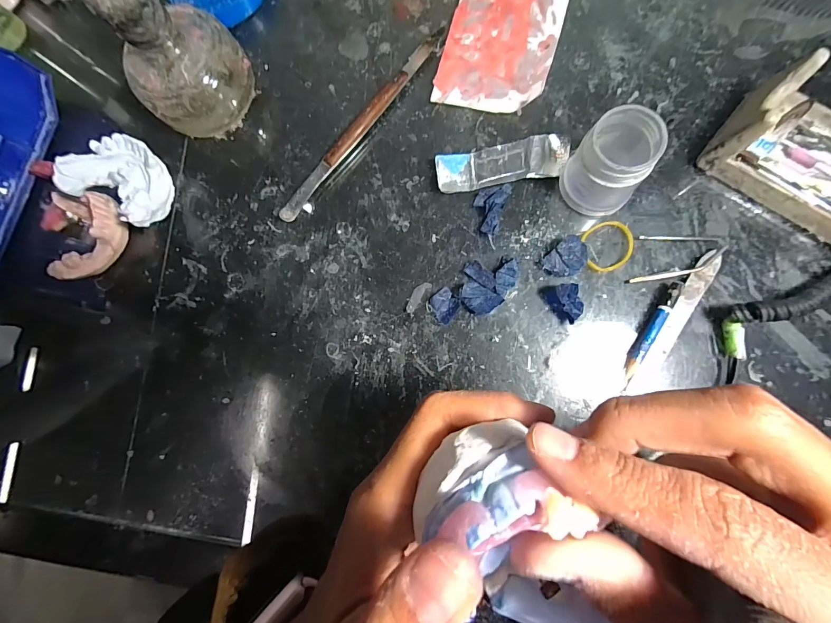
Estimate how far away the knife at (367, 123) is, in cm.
26.4
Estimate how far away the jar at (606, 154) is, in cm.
21.8
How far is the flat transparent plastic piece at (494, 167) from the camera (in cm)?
24.8
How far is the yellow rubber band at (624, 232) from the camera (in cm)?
23.6
